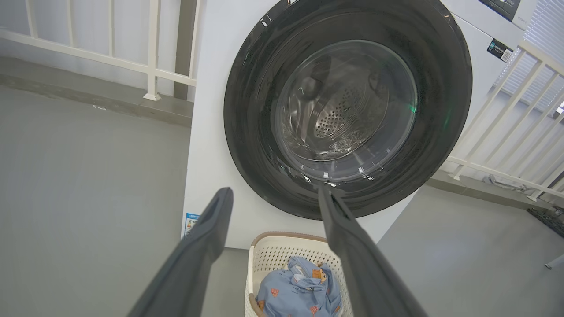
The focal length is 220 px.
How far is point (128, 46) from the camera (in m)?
1.05
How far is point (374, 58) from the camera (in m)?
0.40
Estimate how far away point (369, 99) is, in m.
0.47
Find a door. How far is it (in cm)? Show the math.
Location: (251, 110)
Endpoints: (224, 109), (468, 109)
Size in the image = 468 - 224 = 244 px
Real size: about 46.0 cm
Distance from the camera = focal length * real size / size in the image = 220 * 46.0 / 244 = 41.5 cm
